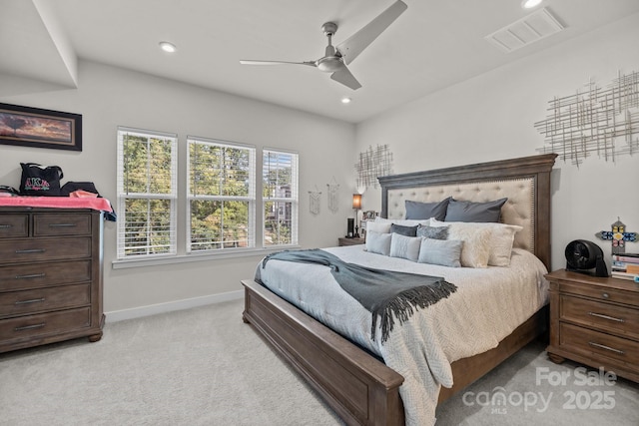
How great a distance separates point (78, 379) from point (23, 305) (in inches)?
36.0

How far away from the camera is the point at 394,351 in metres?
1.40

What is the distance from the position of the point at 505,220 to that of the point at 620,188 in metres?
0.89

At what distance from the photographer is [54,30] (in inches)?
88.5

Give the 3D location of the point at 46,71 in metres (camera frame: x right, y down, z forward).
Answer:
(-2.59, -1.34, 2.65)

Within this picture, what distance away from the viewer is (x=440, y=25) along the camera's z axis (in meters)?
2.44

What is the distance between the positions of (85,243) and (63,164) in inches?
38.4

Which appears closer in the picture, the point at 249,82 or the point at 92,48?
the point at 92,48

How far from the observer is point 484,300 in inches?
73.0

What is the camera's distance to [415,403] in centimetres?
134

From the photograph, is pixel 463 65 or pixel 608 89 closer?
pixel 608 89

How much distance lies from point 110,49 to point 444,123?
391cm

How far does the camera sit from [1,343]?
2301 mm

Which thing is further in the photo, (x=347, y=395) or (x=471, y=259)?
(x=471, y=259)

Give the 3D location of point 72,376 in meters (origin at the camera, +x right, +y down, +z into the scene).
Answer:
(-1.86, 1.24, 2.11)

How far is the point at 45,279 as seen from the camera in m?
2.46

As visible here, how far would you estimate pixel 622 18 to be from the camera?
2.37 meters

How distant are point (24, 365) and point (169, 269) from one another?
1433 mm

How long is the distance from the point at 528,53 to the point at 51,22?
4.31 meters

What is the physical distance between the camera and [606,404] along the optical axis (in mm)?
1810

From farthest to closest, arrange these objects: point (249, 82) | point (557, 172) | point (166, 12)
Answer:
point (249, 82) → point (557, 172) → point (166, 12)

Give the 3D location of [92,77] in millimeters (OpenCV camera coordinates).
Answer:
(-2460, -1471, 3031)

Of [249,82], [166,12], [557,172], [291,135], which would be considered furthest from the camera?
[291,135]
